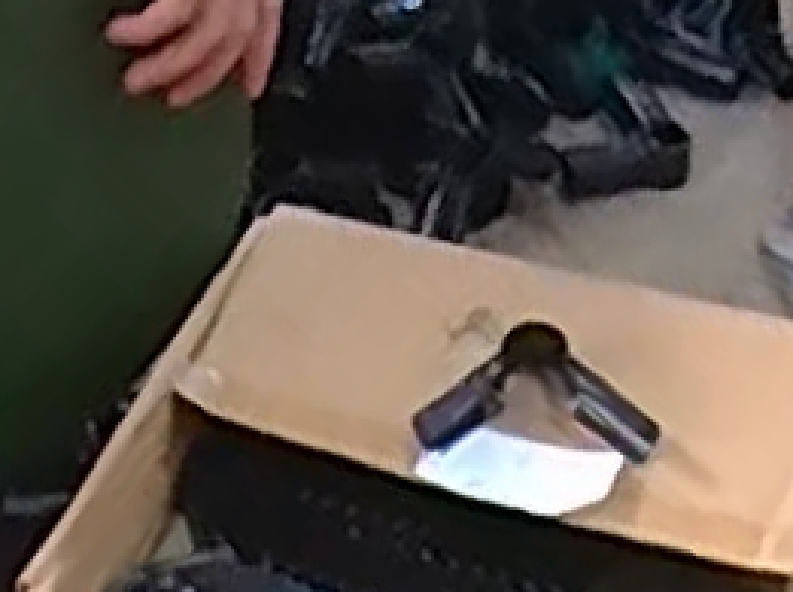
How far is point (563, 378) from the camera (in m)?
0.908
